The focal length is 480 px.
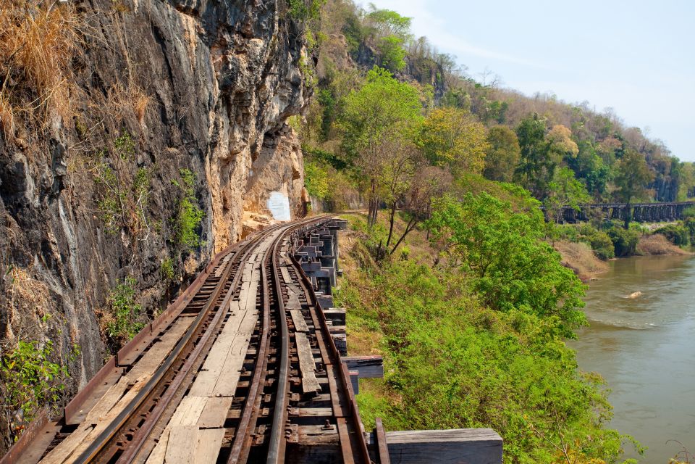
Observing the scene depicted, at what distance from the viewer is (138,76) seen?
11.1 meters

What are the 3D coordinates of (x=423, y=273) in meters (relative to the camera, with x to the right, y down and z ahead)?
(3.31, 1.80, 20.95)

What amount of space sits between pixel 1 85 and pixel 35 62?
1.87 feet

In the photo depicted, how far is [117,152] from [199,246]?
18.2 ft

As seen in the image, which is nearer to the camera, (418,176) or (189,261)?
(189,261)

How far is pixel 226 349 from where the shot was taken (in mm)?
6512

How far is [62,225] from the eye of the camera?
20.9 ft

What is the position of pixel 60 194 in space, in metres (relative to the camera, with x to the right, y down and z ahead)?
(-3.88, -0.50, 6.54)

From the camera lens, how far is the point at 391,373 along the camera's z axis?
40.8ft

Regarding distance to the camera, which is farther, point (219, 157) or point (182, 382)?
point (219, 157)

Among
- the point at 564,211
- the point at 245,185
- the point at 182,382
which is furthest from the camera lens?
the point at 564,211

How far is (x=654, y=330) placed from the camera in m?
24.2

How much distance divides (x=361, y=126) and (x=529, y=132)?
26252 mm

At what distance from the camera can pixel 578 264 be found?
4619 centimetres

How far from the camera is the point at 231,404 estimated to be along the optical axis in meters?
4.80

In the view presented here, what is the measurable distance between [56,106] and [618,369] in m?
20.8

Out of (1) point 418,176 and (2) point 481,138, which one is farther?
(2) point 481,138

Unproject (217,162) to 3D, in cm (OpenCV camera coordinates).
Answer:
(-556, -296, 2070)

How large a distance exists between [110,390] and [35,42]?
4349 millimetres

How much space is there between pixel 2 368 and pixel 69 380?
54.6 inches

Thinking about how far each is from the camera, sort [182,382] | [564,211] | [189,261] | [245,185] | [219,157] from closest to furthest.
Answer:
[182,382] → [189,261] → [219,157] → [245,185] → [564,211]

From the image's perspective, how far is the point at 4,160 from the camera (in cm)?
523

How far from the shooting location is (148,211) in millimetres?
10648
